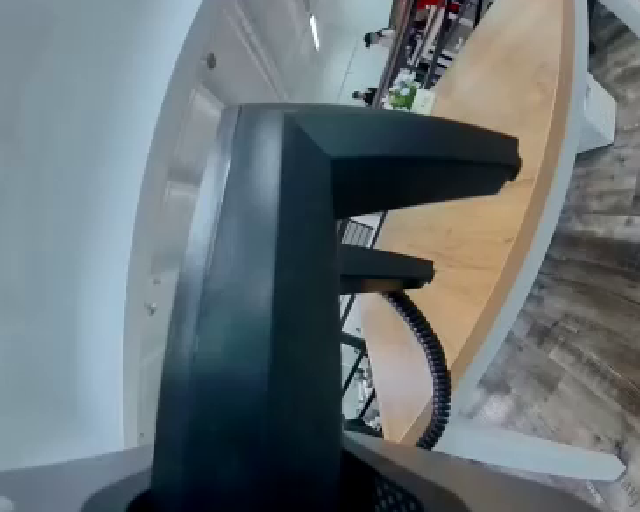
The photo places the point at (x=88, y=358) at a depth of one hundred fifty-four centimetres.
Comparing the point at (x=78, y=223) with the point at (x=207, y=113), the nearer to the camera is the point at (x=78, y=223).
Taking depth into account, the point at (x=207, y=113) and the point at (x=125, y=125) are three hundred twenty-six centimetres apart.
As for the point at (x=116, y=321) and the point at (x=125, y=93), the farther away is the point at (x=116, y=321).
In this image, the depth of the point at (x=85, y=139) is roughly one hundred thirty-one centimetres.
In this image, the depth of the point at (x=125, y=125) is roughly one hundred thirty-four centimetres.
